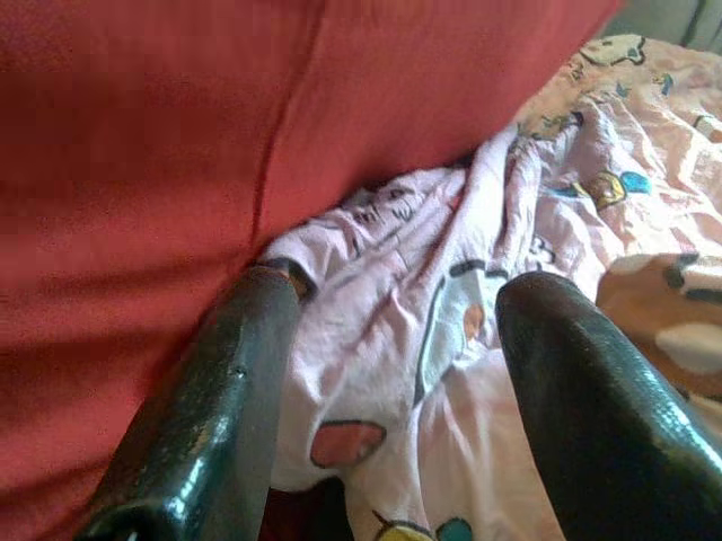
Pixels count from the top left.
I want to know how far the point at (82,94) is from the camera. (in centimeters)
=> 10.9 cm.
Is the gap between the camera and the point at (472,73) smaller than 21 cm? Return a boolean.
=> False
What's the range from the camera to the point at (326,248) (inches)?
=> I'd estimate 13.7 in.
